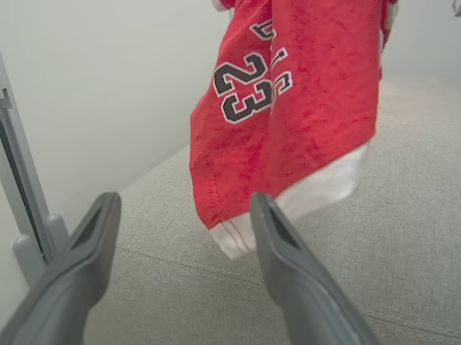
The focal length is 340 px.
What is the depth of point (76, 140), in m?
0.73
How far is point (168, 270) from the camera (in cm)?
35.8
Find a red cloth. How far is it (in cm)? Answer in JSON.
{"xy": [282, 117], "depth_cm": 16.5}
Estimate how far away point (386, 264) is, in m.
0.29
